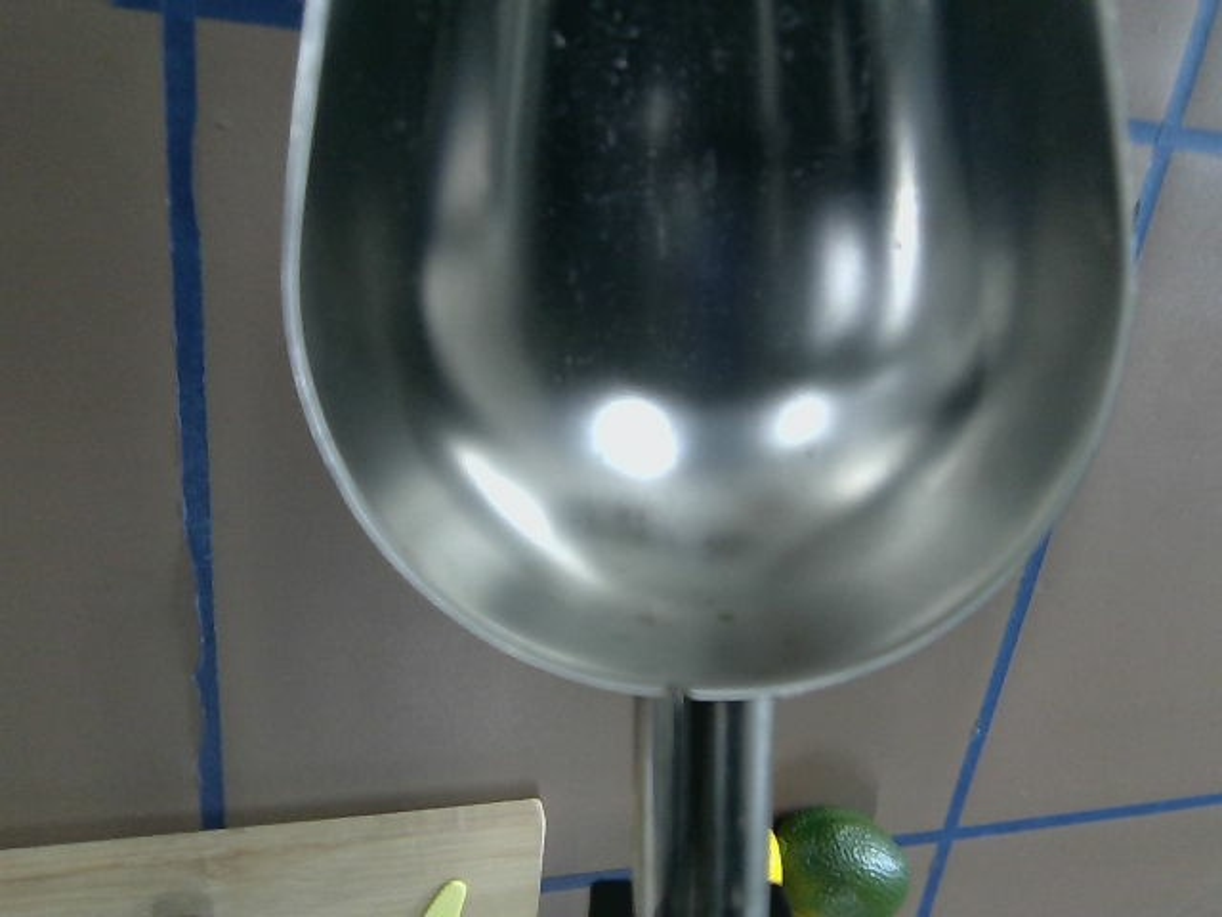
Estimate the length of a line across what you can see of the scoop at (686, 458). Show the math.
Physical size ≈ 13.5 cm
Opposite edges: (325, 458), (1087, 458)
Size in the image = 1087 − 325 = 762 px
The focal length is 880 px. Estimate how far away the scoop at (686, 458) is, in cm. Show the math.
Distance = focal length × physical size / size in the image = 880 × 13.5 / 762 = 15.6 cm
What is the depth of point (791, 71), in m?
0.163
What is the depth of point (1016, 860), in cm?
55.3
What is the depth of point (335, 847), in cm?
39.8
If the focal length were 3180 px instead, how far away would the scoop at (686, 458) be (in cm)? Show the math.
Distance = focal length × physical size / size in the image = 3180 × 13.5 / 762 = 56.3 cm
